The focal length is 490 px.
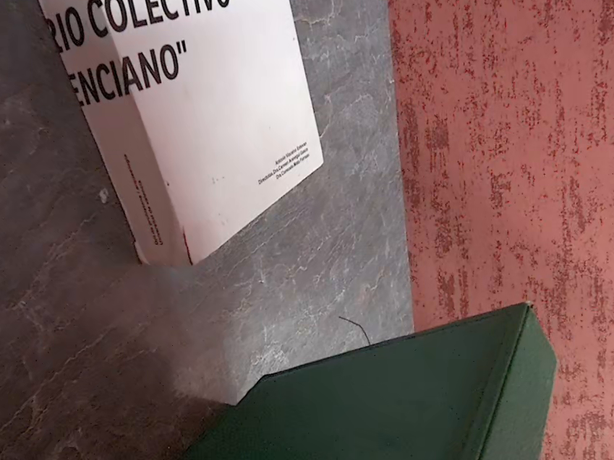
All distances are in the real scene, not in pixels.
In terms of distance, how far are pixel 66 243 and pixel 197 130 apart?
8.8 centimetres

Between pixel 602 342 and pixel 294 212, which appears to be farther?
pixel 602 342

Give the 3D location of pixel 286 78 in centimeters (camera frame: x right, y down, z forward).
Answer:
(-1.5, -9.4, 34.0)

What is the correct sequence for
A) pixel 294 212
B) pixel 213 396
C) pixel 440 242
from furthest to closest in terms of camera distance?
1. pixel 440 242
2. pixel 294 212
3. pixel 213 396

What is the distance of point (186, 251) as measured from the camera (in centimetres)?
26.1

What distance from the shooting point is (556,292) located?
25.81 inches

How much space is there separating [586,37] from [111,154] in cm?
54.7

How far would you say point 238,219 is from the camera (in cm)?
29.7

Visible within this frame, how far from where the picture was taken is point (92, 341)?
25.3 centimetres

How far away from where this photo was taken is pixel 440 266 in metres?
0.725

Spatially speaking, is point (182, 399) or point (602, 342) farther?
point (602, 342)

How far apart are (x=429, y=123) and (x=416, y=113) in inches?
0.89

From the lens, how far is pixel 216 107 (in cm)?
28.3

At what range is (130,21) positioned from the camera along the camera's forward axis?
0.234m

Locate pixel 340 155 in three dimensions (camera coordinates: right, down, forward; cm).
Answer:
(3.2, -6.8, 50.5)

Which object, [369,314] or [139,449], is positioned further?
[369,314]

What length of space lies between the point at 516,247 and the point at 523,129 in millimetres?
142

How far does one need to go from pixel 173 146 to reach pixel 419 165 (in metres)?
0.508

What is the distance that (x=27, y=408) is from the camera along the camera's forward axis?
0.221m

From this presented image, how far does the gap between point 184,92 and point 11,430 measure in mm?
178

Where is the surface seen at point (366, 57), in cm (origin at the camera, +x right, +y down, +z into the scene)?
(6.3, -17.5, 56.2)

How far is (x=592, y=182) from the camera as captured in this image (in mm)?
608

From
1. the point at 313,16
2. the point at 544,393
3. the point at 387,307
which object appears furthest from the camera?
the point at 387,307
